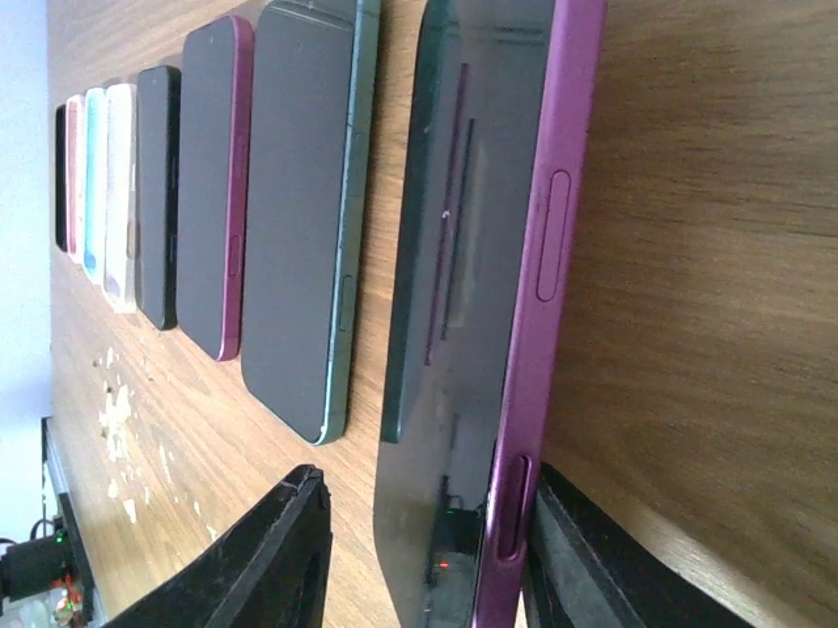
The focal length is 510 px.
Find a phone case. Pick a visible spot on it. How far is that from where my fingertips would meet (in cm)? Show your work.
Where the fingertips would meet: pixel (423, 492), depth: about 9.6 cm
Phone case: pixel (114, 241), depth: about 38.3 cm
Ahead = object depth - fingertip depth = 38.3 - 9.6 = 28.7 cm
Right of the fingertips: about -23.2 cm
Down from the fingertips: about -8.9 cm
Straight-line distance = sqrt(ahead^2 + right^2 + down^2) = sqrt(28.7^2 + (-23.2)^2 + (-8.9)^2) = 38.0 cm
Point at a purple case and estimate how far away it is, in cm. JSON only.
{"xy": [216, 81], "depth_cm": 21.4}
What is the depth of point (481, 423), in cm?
8.3
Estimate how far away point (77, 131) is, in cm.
48.5
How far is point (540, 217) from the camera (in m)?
0.07
